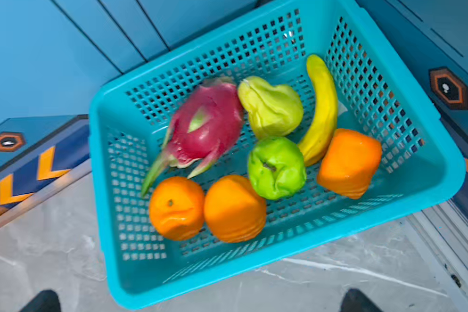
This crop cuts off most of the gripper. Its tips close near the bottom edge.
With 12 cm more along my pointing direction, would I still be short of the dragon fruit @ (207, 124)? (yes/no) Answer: Yes.
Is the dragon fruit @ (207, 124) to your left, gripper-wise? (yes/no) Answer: No.
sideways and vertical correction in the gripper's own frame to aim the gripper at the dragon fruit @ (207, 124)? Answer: 1.5 cm to the right / 8.7 cm down.
